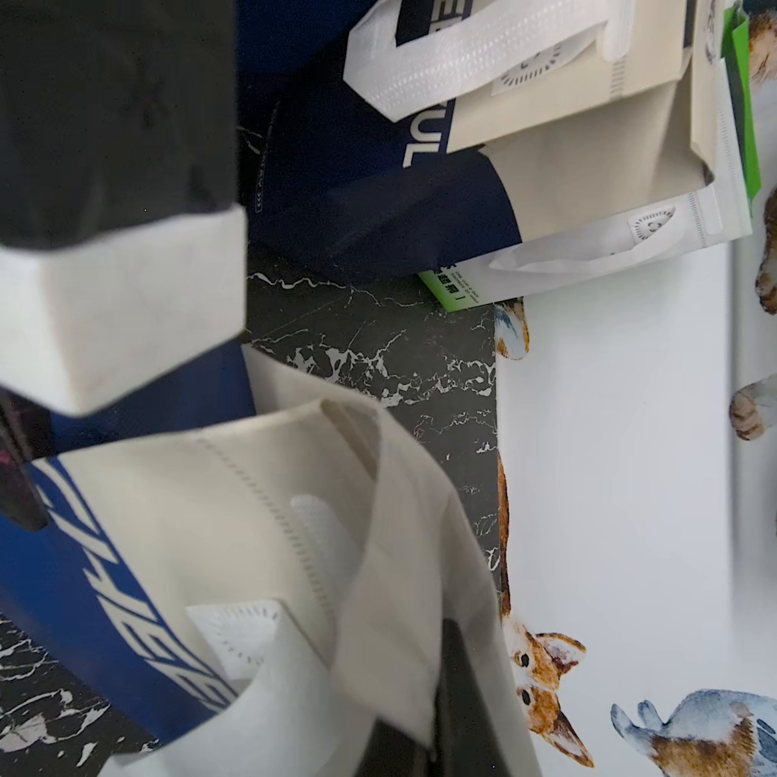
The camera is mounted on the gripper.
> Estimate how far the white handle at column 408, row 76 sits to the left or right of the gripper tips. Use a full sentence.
The side-to-side move that centers the gripper on the white handle at column 408, row 76 is 0.013 m to the left.
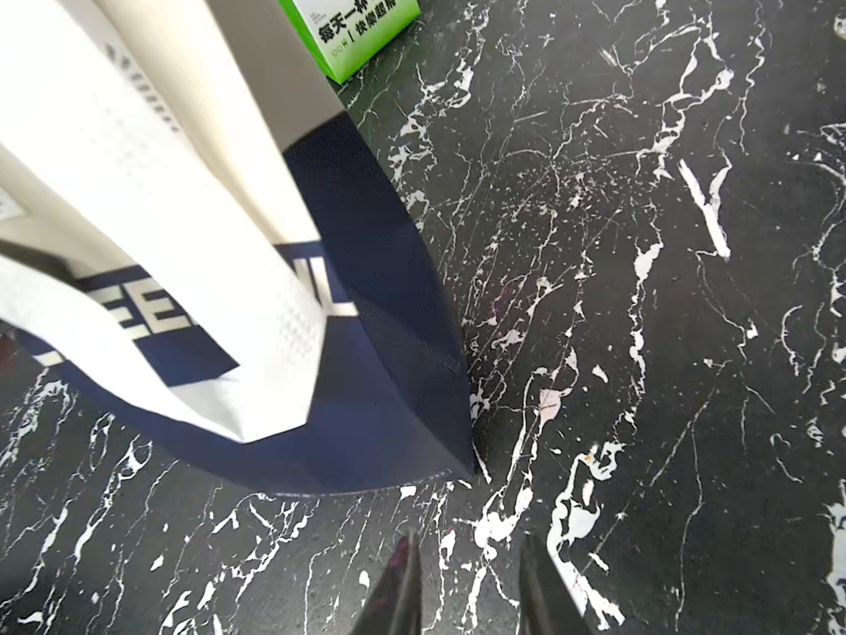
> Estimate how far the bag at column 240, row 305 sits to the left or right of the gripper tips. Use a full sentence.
The side-to-side move that centers the gripper on the bag at column 240, row 305 is 0.053 m to the left.
